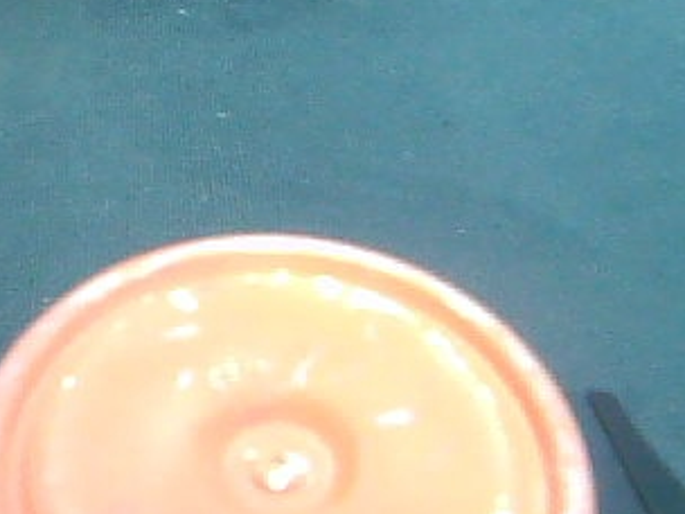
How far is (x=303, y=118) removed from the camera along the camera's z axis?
696 mm

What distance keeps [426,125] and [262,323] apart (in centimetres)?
60.9

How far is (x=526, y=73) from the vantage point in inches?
29.17

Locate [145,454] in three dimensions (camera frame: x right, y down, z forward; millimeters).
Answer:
(-15, 15, 88)

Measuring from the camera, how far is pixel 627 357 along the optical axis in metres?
0.582

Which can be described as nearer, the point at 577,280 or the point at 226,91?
the point at 577,280

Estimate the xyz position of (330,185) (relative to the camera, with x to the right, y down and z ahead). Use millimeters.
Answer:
(-7, -42, 655)

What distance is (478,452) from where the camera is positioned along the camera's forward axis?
0.091 metres

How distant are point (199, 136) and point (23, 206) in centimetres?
11.7

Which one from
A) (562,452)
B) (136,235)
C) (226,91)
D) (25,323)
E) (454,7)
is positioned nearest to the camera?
(562,452)

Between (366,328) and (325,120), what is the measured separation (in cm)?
60.4

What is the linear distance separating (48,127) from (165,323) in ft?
1.988

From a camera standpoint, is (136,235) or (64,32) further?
(64,32)

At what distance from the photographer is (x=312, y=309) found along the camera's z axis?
10.0cm

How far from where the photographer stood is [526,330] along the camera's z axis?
0.590 meters

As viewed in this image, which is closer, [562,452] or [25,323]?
[562,452]

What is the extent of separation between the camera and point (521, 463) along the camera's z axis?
0.297ft

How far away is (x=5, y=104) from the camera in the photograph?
0.688m

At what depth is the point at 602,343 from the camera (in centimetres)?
58.7

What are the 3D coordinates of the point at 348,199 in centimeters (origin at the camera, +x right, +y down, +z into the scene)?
(0.4, -3.3, 64.9)

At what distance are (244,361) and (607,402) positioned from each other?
39 mm

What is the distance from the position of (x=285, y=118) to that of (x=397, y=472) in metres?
0.616

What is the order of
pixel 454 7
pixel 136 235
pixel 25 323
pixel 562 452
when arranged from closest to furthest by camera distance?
pixel 562 452
pixel 25 323
pixel 136 235
pixel 454 7
